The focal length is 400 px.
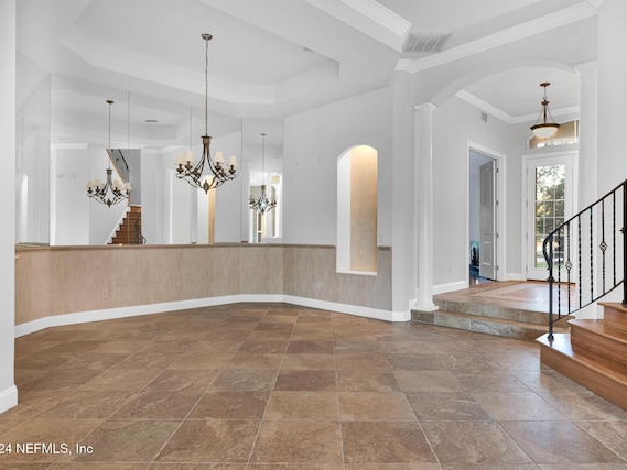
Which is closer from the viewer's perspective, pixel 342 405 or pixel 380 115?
pixel 342 405

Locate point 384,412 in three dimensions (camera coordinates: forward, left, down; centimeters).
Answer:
(268, -48, 120)

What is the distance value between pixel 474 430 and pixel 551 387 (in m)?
1.11

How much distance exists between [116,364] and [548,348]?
3.99m

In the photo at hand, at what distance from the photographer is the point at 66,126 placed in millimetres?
5527

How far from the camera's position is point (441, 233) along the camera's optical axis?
6527 mm

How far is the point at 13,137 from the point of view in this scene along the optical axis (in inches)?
113

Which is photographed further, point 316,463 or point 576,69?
point 576,69

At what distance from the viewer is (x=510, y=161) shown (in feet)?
26.7

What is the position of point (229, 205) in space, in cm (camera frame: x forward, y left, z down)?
(704, 147, -52)

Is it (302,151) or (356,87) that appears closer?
(356,87)

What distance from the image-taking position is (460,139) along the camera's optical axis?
6901 mm

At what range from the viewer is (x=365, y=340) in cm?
452

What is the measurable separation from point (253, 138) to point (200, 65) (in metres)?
1.65

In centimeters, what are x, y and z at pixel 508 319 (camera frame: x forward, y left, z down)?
(491, -245, 106)

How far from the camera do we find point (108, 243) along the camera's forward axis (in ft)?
19.2

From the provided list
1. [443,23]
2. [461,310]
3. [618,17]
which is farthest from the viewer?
[461,310]

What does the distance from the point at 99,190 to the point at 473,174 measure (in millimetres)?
9565

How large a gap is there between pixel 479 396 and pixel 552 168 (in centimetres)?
646

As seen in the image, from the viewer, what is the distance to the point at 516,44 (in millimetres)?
4501

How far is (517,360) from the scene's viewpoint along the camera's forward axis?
3.74 metres

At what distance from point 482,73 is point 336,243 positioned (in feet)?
10.1

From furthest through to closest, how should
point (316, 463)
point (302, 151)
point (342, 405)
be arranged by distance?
point (302, 151) > point (342, 405) > point (316, 463)
